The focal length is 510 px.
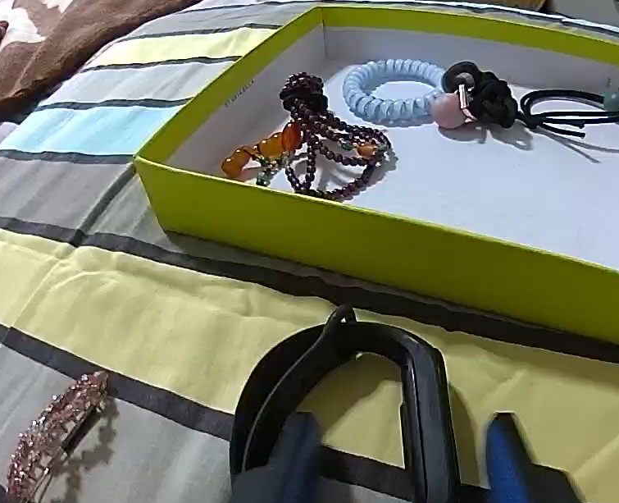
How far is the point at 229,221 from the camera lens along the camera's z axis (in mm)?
162

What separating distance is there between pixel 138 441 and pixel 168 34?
32.4 centimetres

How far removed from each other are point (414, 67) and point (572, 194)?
0.108 metres

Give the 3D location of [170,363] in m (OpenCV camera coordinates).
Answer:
(-0.044, 0.033, 0.149)

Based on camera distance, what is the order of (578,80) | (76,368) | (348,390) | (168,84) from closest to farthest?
(348,390), (76,368), (578,80), (168,84)

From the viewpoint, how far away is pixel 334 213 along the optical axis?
137 millimetres

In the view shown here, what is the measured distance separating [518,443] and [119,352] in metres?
0.123

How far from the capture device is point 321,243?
0.149m

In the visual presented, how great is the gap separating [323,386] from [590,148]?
0.487ft

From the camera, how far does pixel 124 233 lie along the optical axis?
19.4 centimetres

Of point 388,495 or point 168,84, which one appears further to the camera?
point 168,84

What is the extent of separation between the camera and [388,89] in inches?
9.31

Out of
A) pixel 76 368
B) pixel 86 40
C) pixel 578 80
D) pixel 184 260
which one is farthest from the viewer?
pixel 86 40

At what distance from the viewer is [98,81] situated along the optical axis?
32.1 cm

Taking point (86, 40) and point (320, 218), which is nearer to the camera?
point (320, 218)

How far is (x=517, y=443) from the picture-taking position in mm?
93

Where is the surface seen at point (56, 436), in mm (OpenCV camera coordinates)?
(-81, 54, 135)

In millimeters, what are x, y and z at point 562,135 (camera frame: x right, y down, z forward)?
(106, -52, 193)

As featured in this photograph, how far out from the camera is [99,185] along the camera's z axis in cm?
22.4

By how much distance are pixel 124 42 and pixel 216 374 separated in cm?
33.7

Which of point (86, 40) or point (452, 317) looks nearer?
point (452, 317)

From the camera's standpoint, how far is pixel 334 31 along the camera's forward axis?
0.845ft

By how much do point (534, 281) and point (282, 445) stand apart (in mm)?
75
